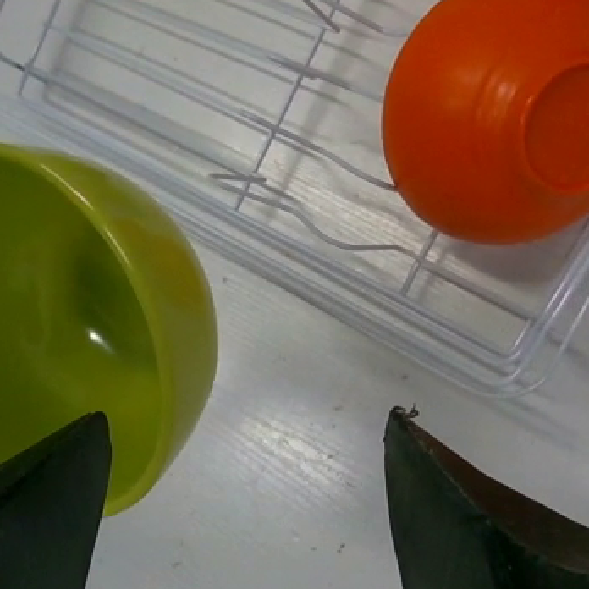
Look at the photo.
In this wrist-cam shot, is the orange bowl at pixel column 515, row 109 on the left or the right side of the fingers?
Right.
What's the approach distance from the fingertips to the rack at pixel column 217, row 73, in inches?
About 12.3 inches.
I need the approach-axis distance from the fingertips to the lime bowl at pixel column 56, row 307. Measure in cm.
About 8.0 centimetres.
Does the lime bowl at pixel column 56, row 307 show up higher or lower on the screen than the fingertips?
Higher.
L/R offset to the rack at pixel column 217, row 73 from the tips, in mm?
Left 28 millimetres.
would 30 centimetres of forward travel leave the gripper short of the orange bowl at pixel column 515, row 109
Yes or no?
No.
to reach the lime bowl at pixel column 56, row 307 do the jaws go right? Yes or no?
No.
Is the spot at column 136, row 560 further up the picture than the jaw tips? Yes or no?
No.
